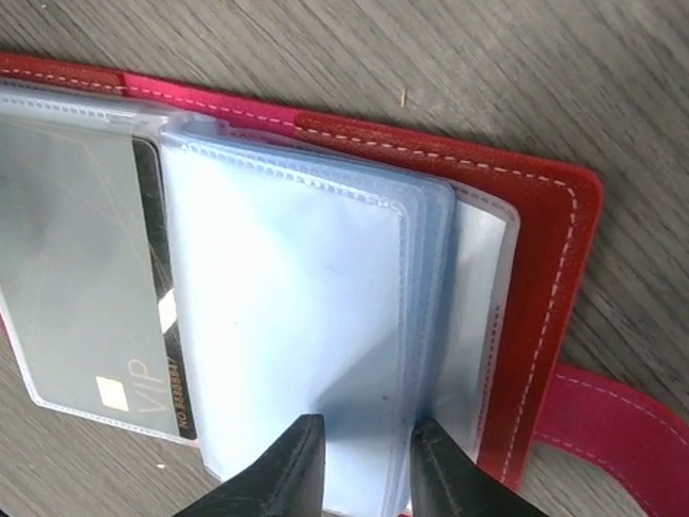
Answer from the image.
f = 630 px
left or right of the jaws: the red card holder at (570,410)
right
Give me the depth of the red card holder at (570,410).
approximately 0.129 metres
